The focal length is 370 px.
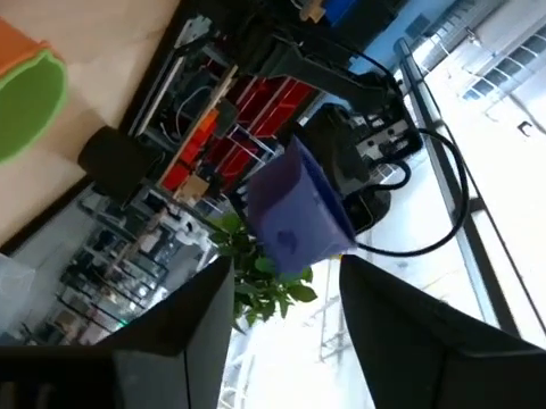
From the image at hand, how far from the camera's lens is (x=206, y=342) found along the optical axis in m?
0.070

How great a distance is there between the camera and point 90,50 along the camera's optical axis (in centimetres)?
35.4

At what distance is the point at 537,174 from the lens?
2.808 metres

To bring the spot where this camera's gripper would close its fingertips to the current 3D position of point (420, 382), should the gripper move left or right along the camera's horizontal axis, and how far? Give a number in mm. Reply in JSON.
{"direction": "right", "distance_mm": 23}

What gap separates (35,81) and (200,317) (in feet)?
0.748

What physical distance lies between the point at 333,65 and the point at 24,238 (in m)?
0.528

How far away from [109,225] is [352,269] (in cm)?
417.7

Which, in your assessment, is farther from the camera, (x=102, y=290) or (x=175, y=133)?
(x=102, y=290)

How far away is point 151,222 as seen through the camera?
3554 millimetres

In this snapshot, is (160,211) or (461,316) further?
(160,211)

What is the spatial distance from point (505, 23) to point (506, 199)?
1.951 meters

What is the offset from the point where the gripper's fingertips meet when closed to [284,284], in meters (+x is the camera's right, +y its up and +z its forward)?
(0.013, -0.097, 0.426)

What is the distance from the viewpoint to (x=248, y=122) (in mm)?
4154

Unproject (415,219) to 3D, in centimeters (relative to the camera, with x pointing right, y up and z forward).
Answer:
(135.6, -14.9, 361.4)

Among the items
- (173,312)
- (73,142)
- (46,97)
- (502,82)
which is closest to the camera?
(173,312)

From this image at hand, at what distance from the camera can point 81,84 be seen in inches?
15.13

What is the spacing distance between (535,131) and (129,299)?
4.696 m

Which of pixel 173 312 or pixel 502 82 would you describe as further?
pixel 502 82

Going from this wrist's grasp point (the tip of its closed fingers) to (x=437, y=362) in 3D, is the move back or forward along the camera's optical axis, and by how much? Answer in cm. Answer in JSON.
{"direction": "back", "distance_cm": 4.8}

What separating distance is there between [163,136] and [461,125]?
289.6 centimetres

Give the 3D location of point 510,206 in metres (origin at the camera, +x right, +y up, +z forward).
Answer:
(1.747, -0.014, 2.826)

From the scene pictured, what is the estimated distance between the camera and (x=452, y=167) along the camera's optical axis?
2.428m

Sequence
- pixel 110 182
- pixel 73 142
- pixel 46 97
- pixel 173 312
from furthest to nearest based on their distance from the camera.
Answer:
1. pixel 110 182
2. pixel 73 142
3. pixel 46 97
4. pixel 173 312

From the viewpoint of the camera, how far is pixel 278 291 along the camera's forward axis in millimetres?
538

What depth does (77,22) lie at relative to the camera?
30.2 cm

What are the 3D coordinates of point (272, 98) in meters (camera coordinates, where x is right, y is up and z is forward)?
(-0.014, 1.146, 3.998)

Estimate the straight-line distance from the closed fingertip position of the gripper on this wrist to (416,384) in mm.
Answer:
49
